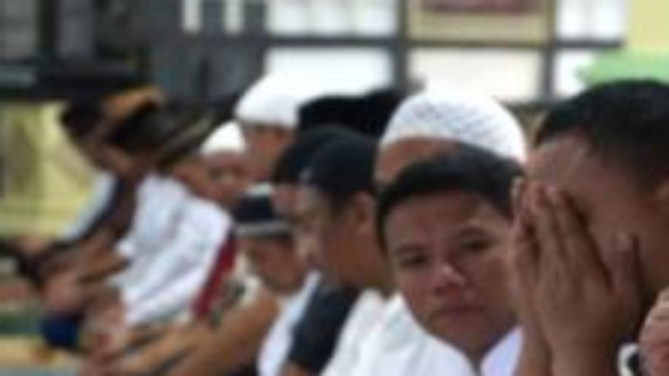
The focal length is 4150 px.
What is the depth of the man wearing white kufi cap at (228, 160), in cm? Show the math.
Edges: (215, 128), (229, 210)
True size ≈ 30.3 cm
Apparent size = √((229 - 215)² + (210 - 128)²) = 83 px
Depth = focal length · true size / apparent size = 4150 · 30.3 / 83 = 1515.0 cm
